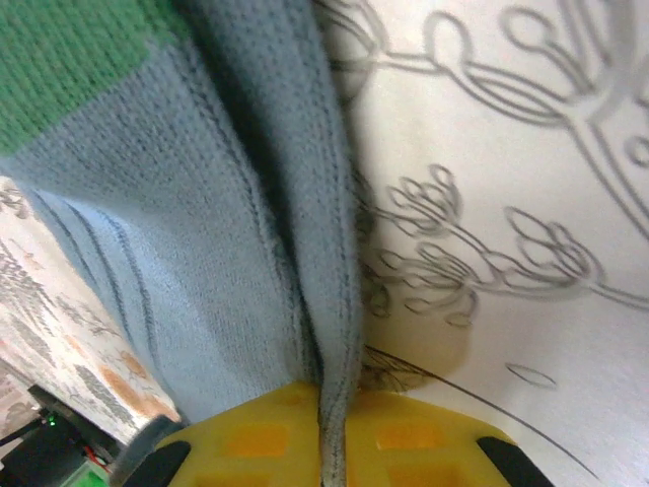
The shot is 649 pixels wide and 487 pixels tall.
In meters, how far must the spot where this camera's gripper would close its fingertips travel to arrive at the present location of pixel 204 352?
0.038

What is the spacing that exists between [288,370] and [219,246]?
0.105 ft

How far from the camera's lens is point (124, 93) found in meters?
0.064

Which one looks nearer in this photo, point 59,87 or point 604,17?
point 604,17

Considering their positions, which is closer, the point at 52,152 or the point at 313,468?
the point at 313,468

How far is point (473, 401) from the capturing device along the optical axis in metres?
0.069

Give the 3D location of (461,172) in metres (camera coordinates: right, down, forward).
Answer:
(0.016, -0.008, 0.048)

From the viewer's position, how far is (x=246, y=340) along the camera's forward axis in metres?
0.091

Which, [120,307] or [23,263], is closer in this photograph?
[120,307]

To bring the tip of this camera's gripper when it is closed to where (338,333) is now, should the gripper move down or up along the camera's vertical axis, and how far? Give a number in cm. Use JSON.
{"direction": "up", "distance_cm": 2.0}

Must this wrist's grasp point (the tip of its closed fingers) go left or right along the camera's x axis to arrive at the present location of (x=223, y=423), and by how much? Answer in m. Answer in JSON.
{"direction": "left", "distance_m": 0.019}

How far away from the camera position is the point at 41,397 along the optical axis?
470mm

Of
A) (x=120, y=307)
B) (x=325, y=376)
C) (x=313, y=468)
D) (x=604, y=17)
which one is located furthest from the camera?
(x=120, y=307)

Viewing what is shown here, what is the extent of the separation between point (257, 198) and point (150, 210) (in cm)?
2.8

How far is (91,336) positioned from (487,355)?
0.195 meters

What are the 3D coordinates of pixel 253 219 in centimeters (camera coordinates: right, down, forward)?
(-1.3, -0.4, 6.8)

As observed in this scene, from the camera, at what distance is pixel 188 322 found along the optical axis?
10.2 centimetres

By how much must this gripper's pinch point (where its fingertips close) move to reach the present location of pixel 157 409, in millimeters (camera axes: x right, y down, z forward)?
(-88, 50, 108)

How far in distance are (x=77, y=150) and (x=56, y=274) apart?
11.8cm

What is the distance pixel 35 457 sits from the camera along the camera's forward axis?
397 millimetres

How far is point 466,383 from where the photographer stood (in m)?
0.067

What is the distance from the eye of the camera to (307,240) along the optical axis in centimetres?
6.4

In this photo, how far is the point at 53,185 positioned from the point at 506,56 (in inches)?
3.57

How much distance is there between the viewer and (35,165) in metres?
0.082

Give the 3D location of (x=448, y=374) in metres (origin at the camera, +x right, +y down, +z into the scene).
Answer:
(0.021, 0.023, 0.069)

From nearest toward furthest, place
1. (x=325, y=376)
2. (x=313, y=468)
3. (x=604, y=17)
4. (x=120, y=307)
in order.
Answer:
(x=604, y=17)
(x=313, y=468)
(x=325, y=376)
(x=120, y=307)
